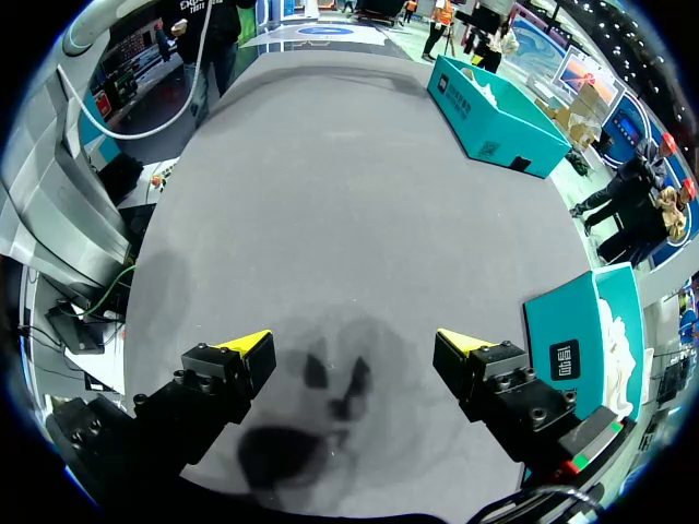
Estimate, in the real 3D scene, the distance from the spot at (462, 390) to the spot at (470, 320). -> About 23.4 centimeters apart.
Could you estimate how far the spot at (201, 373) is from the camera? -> The spot at (201, 373) sits about 6.4 centimeters away.
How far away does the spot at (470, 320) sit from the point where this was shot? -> Around 28.0 centimeters.
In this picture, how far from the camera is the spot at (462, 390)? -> Depth: 7.8 centimeters.
